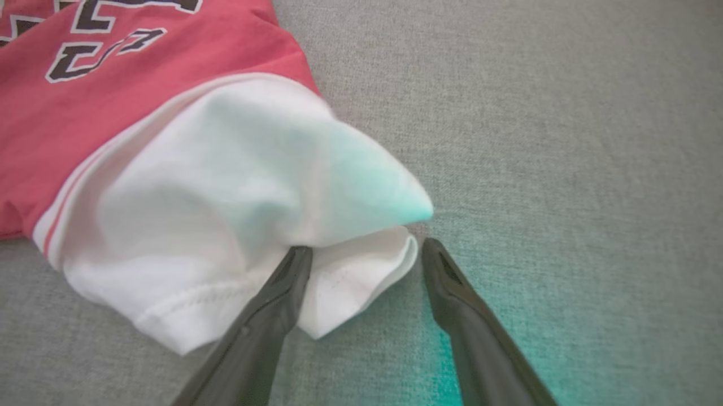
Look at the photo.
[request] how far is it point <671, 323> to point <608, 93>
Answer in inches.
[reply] 4.4in
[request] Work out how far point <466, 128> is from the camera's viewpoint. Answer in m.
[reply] 0.123m
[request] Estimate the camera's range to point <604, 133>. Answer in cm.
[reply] 12.4cm
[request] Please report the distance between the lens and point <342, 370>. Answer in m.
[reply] 0.088m
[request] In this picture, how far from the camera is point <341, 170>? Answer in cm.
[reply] 7.9cm
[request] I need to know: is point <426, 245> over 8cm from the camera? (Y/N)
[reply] Y
